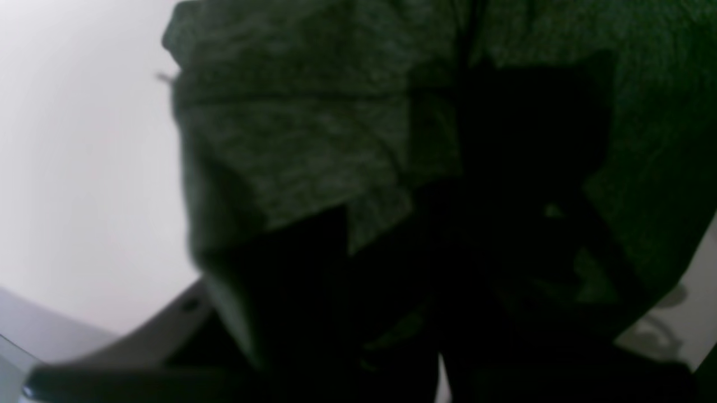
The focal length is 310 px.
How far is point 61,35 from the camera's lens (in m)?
0.141

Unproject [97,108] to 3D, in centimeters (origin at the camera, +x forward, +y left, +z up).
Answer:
(15.5, 13.8, 5.0)

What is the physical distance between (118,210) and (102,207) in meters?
0.012

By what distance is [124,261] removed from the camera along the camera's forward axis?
20.9 cm

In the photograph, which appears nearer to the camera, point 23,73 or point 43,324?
point 23,73

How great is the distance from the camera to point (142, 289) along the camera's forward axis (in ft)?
0.717

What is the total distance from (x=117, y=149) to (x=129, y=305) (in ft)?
0.444

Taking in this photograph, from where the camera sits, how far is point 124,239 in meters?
0.198

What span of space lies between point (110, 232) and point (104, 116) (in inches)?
3.24

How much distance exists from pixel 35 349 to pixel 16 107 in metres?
0.291

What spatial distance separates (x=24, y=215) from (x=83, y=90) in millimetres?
129

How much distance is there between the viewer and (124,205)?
0.603 ft

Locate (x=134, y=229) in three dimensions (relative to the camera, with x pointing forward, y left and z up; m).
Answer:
(0.192, 0.146, -0.016)

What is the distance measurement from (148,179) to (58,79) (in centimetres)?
6.3

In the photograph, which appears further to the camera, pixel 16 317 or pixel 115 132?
pixel 16 317

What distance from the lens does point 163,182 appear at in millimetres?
170

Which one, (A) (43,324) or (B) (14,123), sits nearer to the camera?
(B) (14,123)

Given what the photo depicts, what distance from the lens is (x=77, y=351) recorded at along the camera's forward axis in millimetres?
290

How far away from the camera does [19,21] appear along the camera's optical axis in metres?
0.141

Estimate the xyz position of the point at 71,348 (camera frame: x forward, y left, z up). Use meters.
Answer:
(0.290, 0.285, -0.140)

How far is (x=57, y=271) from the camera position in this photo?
0.233m
